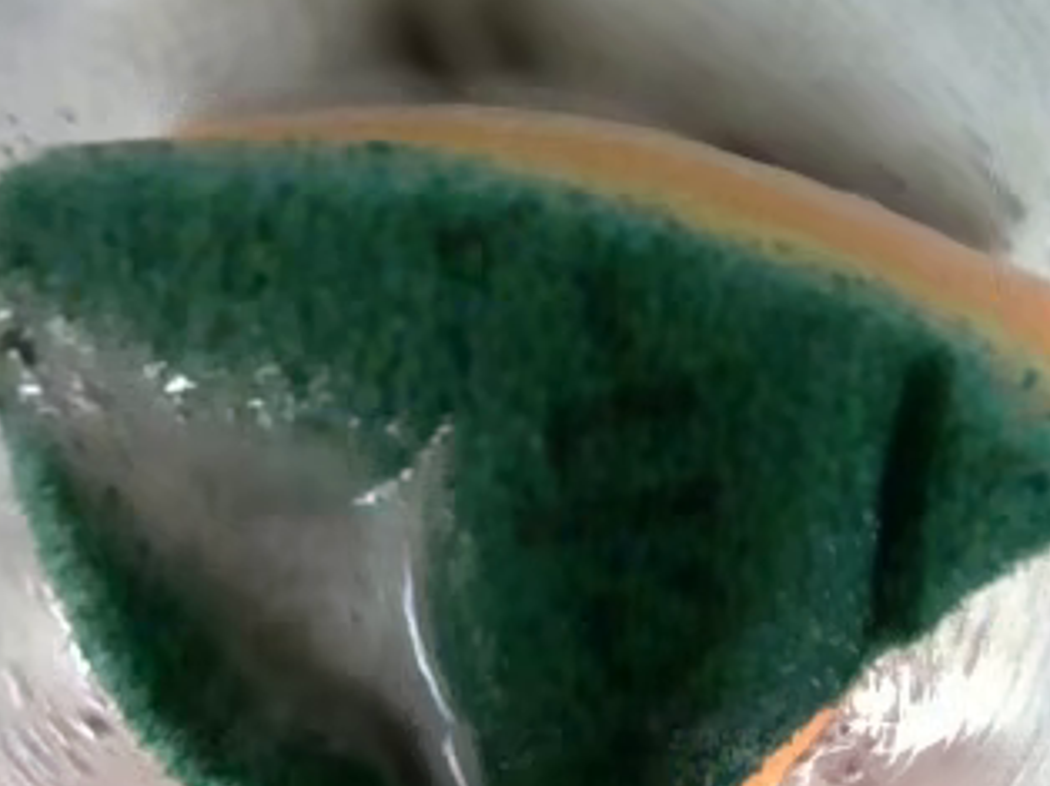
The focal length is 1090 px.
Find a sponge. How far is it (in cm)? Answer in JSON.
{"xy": [519, 413], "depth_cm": 7.7}
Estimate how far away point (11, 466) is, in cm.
8.8
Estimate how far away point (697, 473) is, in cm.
7.6
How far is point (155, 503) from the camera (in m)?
0.084
